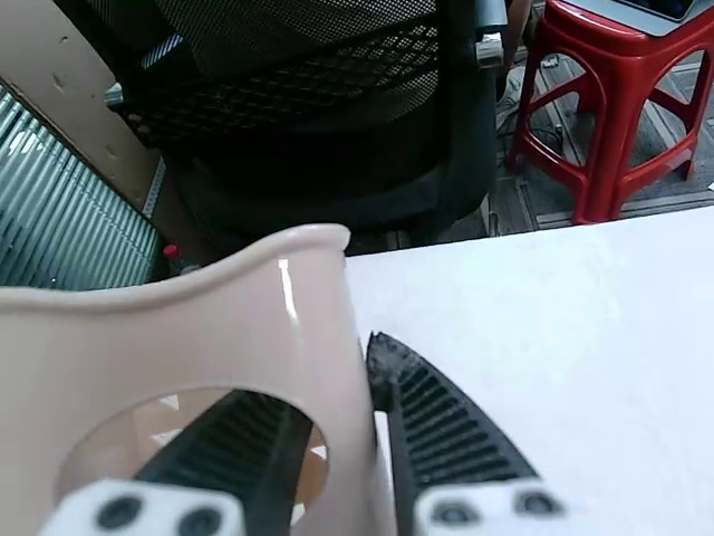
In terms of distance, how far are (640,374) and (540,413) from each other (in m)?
0.056

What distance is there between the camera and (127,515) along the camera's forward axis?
0.084m

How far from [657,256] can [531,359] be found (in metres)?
0.100

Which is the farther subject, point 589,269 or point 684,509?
point 589,269

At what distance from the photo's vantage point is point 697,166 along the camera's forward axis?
115.3 centimetres

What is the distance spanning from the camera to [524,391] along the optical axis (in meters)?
0.276

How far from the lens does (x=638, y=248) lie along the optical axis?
30.6 cm

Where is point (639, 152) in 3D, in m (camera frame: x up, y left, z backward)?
(0.258, -0.687, -1.210)

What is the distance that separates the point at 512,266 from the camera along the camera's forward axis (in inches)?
12.55

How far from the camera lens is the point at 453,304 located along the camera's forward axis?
1.034ft

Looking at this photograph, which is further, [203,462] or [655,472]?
[655,472]

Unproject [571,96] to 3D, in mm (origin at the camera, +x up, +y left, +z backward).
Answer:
(447, -601, -1385)

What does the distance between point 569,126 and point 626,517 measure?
4.166ft

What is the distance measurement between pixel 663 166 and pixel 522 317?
956mm

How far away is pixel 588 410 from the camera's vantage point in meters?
0.261

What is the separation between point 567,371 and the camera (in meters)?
0.276

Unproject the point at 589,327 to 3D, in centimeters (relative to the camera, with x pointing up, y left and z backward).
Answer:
(-3.7, -13.4, -28.6)

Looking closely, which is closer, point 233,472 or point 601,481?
point 233,472

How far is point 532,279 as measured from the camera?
1.019ft

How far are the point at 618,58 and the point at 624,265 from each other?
745 millimetres

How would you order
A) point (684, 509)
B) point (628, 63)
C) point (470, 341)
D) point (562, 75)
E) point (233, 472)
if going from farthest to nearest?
point (562, 75) > point (628, 63) > point (470, 341) > point (684, 509) > point (233, 472)

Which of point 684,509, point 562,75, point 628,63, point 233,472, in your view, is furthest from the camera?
point 562,75

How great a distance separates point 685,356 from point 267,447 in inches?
9.83
